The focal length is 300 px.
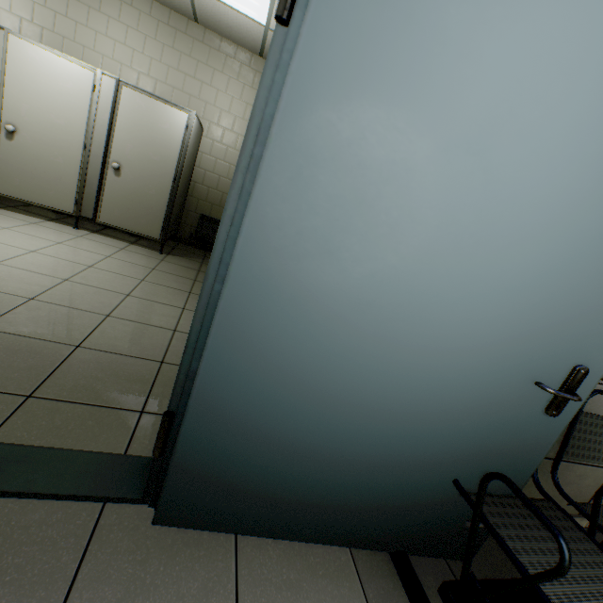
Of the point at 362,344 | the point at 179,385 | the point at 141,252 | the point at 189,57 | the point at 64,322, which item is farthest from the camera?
the point at 189,57

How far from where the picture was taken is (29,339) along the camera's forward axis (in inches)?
71.0

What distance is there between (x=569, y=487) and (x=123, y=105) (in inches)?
220

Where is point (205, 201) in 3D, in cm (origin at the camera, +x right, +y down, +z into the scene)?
(-172, -180, 542)

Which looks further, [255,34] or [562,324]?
[255,34]

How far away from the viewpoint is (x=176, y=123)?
12.9ft

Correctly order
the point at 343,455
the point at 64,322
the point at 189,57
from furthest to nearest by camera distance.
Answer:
1. the point at 189,57
2. the point at 64,322
3. the point at 343,455

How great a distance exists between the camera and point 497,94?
0.78 m

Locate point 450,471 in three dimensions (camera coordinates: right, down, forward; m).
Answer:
(0.60, 0.68, 1.21)

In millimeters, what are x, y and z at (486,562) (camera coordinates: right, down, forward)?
(910, 1285, 1481)

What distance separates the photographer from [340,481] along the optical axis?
1.15 meters

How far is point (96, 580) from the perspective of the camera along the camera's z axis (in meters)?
0.93

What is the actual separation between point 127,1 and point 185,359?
595 cm

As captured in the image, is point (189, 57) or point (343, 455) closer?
point (343, 455)

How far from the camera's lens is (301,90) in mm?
724

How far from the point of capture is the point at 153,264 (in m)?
3.89

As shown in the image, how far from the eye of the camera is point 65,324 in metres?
2.06

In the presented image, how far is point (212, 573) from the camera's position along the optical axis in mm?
1048

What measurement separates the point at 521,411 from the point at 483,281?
587mm

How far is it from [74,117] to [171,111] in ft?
3.68

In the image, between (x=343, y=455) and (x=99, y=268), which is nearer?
(x=343, y=455)

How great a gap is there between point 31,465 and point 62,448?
0.11 meters

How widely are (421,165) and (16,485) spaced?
1689 millimetres
